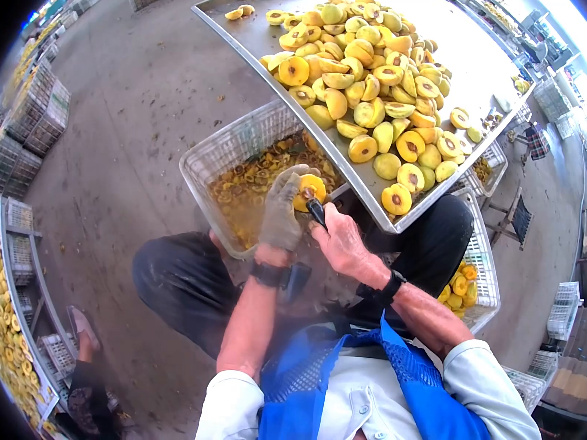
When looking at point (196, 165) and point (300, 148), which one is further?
point (300, 148)

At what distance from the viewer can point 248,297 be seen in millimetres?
349

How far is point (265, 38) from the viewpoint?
0.544 metres

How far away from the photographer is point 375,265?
0.342 meters

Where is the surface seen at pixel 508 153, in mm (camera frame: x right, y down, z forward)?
(1542, -503, 1008)

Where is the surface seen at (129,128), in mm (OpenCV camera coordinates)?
(-873, -485, 887)

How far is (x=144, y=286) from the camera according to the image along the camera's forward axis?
0.309m

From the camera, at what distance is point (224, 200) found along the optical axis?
76.1 cm

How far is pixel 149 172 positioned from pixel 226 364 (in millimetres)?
888

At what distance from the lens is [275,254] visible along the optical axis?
0.366m

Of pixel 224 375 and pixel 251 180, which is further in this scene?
pixel 251 180

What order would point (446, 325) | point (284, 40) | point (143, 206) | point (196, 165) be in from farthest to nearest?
point (143, 206), point (196, 165), point (284, 40), point (446, 325)

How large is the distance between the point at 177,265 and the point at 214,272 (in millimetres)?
100

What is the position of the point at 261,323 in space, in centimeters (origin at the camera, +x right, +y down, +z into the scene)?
(-5.5, 17.0, 34.2)

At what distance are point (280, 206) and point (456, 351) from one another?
370mm

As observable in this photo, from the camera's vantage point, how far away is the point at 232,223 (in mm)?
733

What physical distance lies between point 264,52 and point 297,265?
0.600 meters

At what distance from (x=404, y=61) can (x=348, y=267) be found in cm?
50.7

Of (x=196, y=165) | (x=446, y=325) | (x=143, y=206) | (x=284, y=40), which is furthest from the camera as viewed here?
(x=143, y=206)

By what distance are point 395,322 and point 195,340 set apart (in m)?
0.394

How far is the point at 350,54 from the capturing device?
424mm

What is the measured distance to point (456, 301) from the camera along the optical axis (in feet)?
2.255

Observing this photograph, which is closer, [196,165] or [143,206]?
[196,165]
